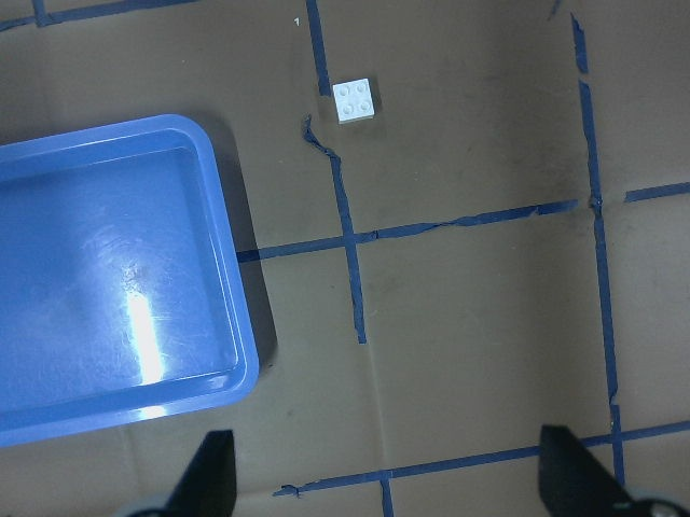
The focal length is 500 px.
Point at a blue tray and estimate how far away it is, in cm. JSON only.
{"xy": [125, 327], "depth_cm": 47.7}
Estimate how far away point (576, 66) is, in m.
0.457
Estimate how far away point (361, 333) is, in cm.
48.2
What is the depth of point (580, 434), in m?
0.498
